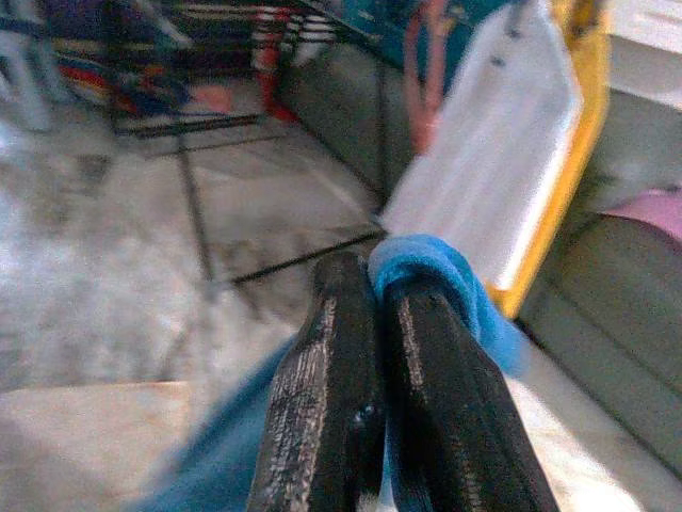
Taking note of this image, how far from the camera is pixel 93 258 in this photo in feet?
3.378

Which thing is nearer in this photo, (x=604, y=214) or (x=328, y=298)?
(x=328, y=298)

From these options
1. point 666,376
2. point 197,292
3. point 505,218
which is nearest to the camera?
point 505,218

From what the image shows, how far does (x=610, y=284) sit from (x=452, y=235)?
1.281ft

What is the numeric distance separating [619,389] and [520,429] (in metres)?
1.026

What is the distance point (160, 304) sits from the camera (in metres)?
0.973

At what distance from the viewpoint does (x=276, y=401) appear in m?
0.061

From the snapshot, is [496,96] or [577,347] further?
[577,347]

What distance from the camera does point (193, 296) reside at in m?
1.010

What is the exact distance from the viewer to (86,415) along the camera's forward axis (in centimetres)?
78.2

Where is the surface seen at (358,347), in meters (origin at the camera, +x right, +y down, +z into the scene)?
(0.002, 0.014, 0.065)

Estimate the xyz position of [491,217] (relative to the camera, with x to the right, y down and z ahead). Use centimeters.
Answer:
(22.0, -5.8, 65.1)

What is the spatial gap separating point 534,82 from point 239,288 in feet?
2.502

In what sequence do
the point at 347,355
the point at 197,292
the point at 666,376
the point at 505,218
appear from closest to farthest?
the point at 347,355, the point at 505,218, the point at 666,376, the point at 197,292

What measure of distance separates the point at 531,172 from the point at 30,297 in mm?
1002

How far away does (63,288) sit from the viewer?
3.124 feet

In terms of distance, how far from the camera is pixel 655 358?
0.818 m

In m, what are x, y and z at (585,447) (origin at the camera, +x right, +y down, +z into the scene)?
(0.510, 0.406, 0.917)

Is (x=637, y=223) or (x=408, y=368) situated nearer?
(x=408, y=368)

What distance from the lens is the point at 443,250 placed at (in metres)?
0.086

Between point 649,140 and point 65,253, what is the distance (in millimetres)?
1278

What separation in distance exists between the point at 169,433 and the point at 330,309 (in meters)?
0.840

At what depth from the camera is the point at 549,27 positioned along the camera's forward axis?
548mm
